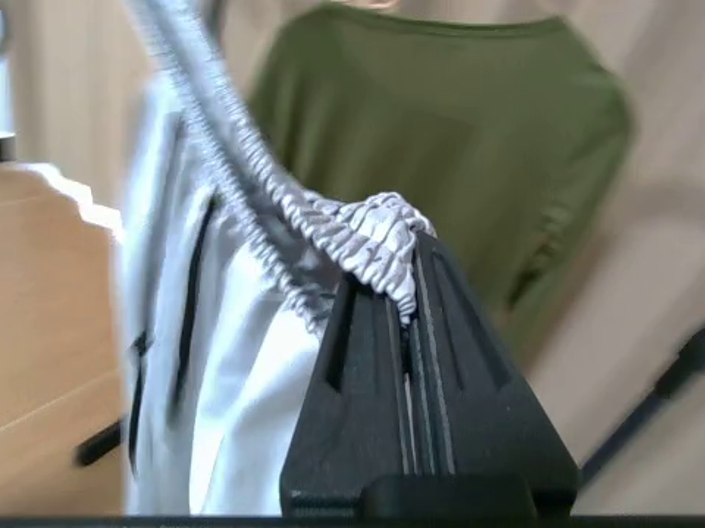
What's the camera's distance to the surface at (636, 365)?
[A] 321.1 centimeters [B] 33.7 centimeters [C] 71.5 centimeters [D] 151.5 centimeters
[C] 71.5 centimeters

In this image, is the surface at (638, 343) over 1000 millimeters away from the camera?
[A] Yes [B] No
[B] No

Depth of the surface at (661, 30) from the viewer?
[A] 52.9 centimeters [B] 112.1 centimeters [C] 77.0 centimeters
[A] 52.9 centimeters

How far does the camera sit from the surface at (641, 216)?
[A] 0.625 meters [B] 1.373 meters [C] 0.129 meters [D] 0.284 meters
[A] 0.625 meters

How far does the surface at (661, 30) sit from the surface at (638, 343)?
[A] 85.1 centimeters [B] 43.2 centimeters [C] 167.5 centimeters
[B] 43.2 centimeters

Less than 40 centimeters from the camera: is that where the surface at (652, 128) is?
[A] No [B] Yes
[A] No

